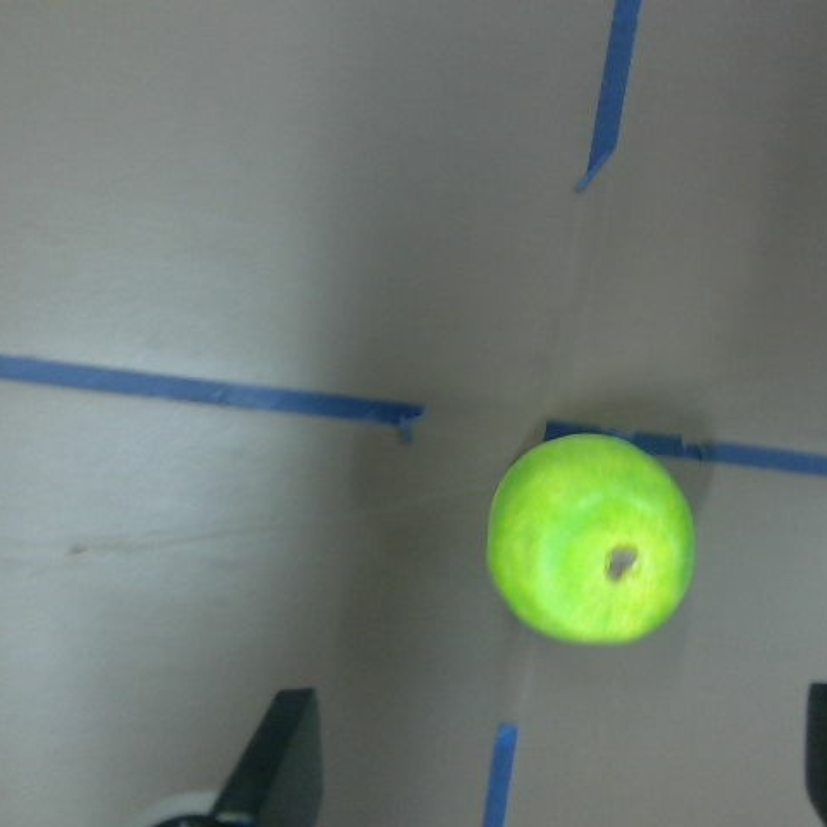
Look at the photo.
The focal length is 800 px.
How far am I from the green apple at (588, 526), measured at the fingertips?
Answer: About 121 mm.
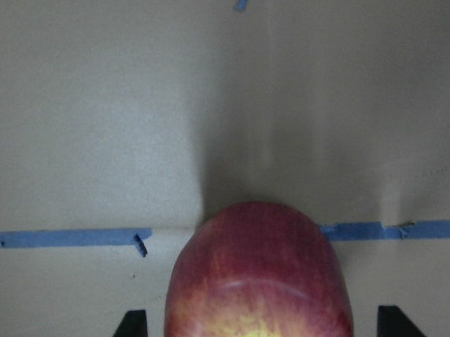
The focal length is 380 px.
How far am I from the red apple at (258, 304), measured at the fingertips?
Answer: About 39 mm.
